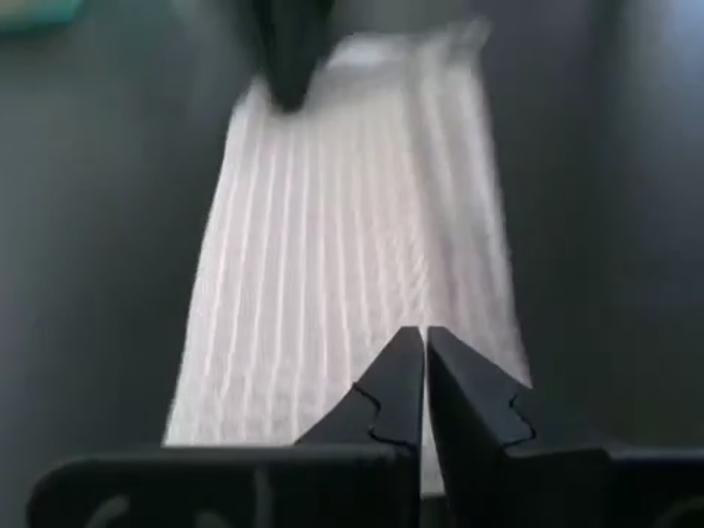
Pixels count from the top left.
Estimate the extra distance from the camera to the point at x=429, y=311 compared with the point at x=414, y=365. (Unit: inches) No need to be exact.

3

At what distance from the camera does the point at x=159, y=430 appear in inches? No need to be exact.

6

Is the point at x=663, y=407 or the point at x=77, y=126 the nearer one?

point at x=663, y=407

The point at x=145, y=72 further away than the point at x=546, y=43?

yep

